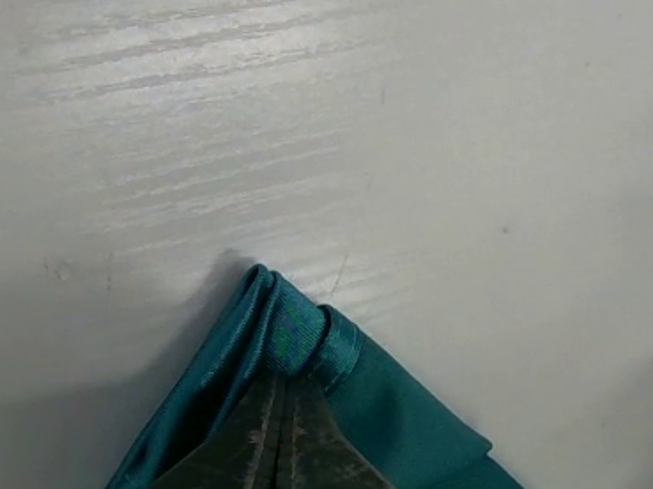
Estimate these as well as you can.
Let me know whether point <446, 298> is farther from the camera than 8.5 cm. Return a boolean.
true

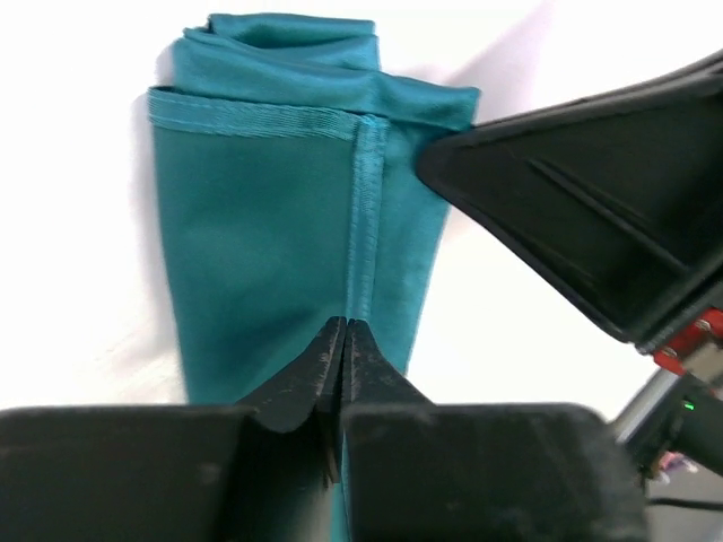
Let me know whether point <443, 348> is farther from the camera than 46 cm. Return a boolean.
false

